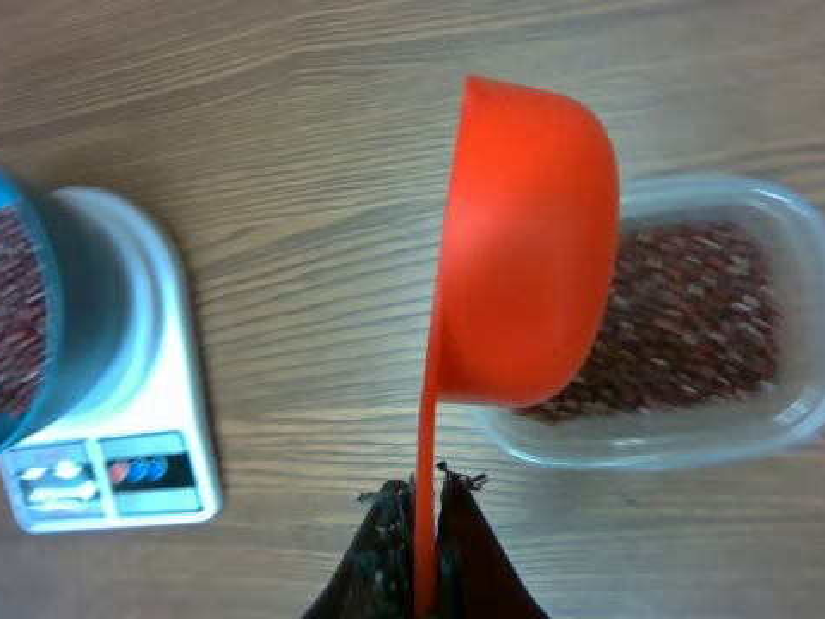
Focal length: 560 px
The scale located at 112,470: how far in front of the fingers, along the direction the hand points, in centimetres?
Roughly 20.9cm ahead of the tips.
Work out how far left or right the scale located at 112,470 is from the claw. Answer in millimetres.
Estimate: 212mm to the left.
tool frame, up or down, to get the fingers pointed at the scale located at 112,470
The gripper should go down.
